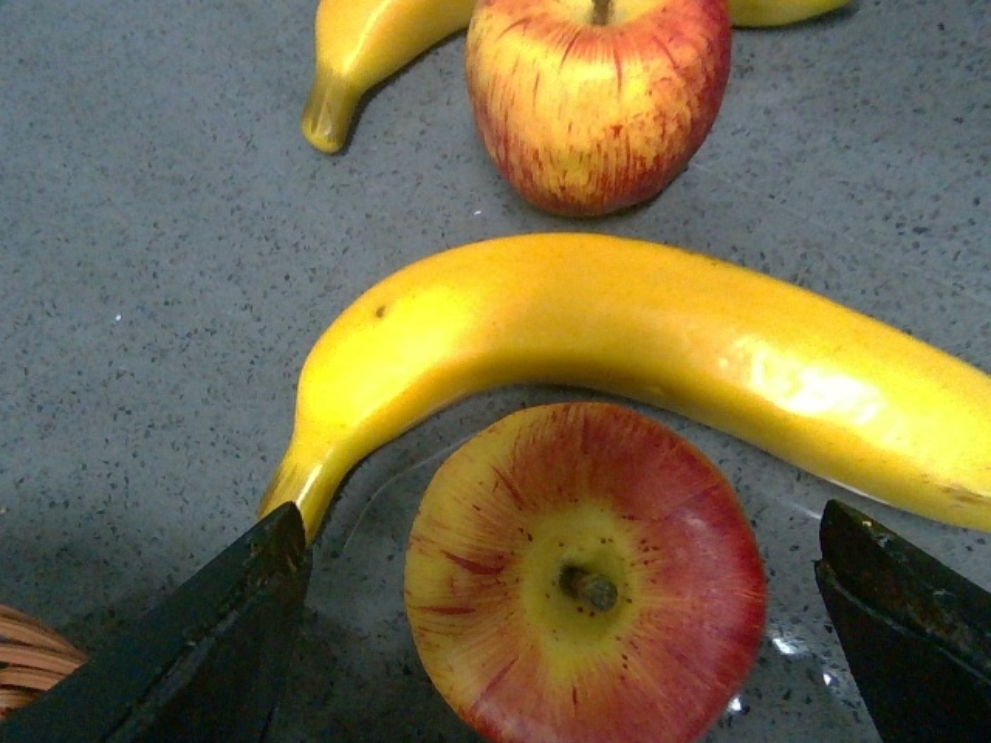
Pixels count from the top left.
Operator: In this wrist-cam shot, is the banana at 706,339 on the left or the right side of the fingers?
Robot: My answer: right.
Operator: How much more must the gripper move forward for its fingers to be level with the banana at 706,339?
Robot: The banana at 706,339: 51 millimetres.
